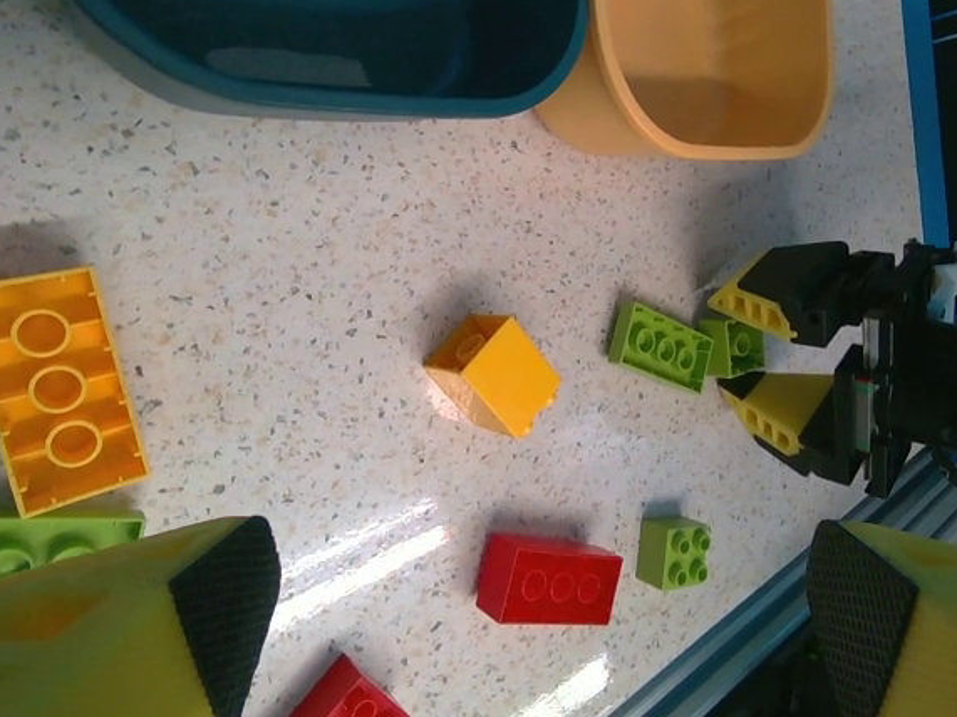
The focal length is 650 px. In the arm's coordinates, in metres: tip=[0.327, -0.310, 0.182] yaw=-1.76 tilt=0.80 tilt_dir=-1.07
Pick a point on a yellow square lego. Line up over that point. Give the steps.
Yellow square lego: at (493, 372)
Spot straight below the gripper: (243, 412)
Offset right in the picture ≈ 0.082 m
Offset up in the picture ≈ 0.012 m
Picture right, in the arm's axes = (cos(yaw), sin(yaw)) = (cos(-1.76), sin(-1.76)) = (-0.188, -0.982)
Picture up, in the arm's axes = (-sin(yaw), cos(yaw)) = (0.982, -0.188)
Move = offset right · picture right + offset up · picture up = 0.082 · (-0.188, -0.982) + 0.012 · (0.982, -0.188) = (-0.004, -0.083) m
Target = tip + move = (0.327, -0.310) + (-0.004, -0.083) = (0.323, -0.393) m
Distance to move = √((-0.004)² + (-0.083)²) = 0.083 m
Lined up already (within 0.02 m)? 0.083 ≥ 0.02, so no
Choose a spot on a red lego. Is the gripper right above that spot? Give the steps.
Red lego: at (538, 582)
Spot straight below the gripper: (243, 412)
Offset right in the picture ≈ 0.113 m
Offset up in the picture ≈ -0.080 m
Picture right, in the arm's axes = (cos(yaw), sin(yaw)) = (cos(-1.76), sin(-1.76)) = (-0.188, -0.982)
Picture up, in the arm's axes = (-sin(yaw), cos(yaw)) = (0.982, -0.188)
Move = offset right · picture right + offset up · picture up = 0.113 · (-0.188, -0.982) + (-0.080) · (0.982, -0.188) = (-0.100, -0.096) m
Target = tip + move = (0.327, -0.310) + (-0.100, -0.096) = (0.227, -0.406) m
Distance to move = √((-0.100)² + (-0.096)²) = 0.139 m
Lined up (within 0.02 m)? 0.139 ≥ 0.02, so no
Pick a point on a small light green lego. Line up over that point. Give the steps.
Small light green lego: at (672, 553)
Spot straight below the gripper: (243, 412)
Offset right in the picture ≈ 0.200 m
Offset up in the picture ≈ -0.088 m
Picture right, in the arm's axes = (cos(yaw), sin(yaw)) = (cos(-1.76), sin(-1.76)) = (-0.188, -0.982)
Picture up, in the arm's axes = (-sin(yaw), cos(yaw)) = (0.982, -0.188)
Move = offset right · picture right + offset up · picture up = 0.200 · (-0.188, -0.982) + (-0.088) · (0.982, -0.188) = (-0.124, -0.180) m
Target = tip + move = (0.327, -0.310) + (-0.124, -0.180) = (0.203, -0.490) m
Distance to move = √((-0.124)² + (-0.180)²) = 0.219 m
Lined up already (within 0.02 m)? 0.219 ≥ 0.02, so no
